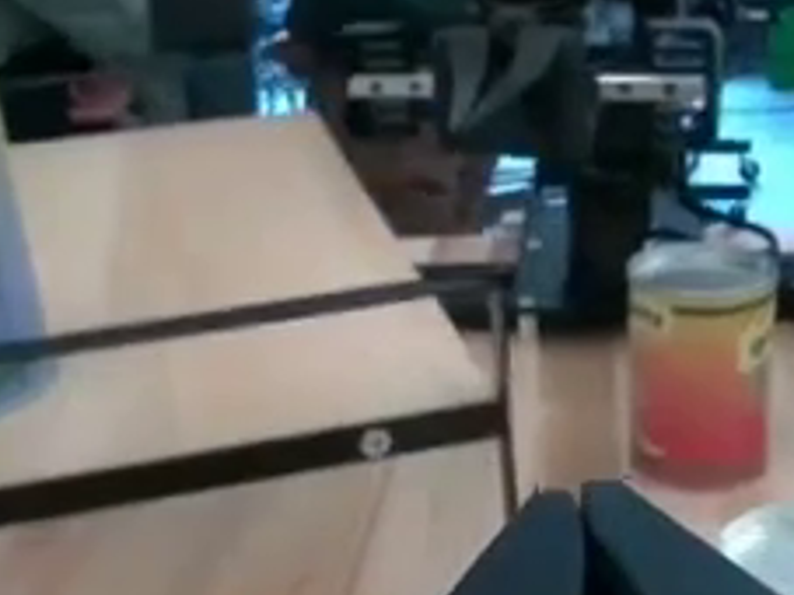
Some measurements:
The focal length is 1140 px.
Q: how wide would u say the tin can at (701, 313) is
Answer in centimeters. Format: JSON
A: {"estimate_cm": 6.0}
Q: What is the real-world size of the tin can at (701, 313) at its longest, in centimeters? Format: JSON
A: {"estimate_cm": 11.0}
